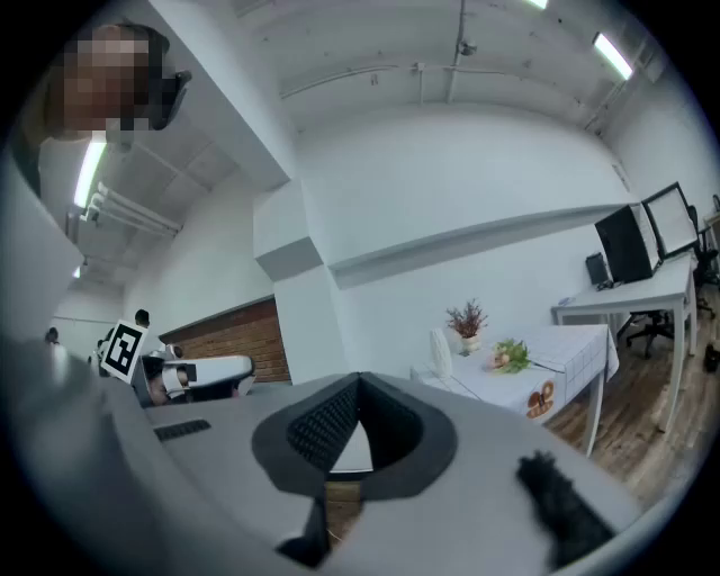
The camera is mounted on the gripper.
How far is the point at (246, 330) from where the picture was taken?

1.29 metres

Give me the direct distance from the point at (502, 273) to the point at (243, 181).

2.52 metres

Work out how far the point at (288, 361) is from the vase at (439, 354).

0.89 metres

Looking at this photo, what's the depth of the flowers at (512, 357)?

0.45 metres

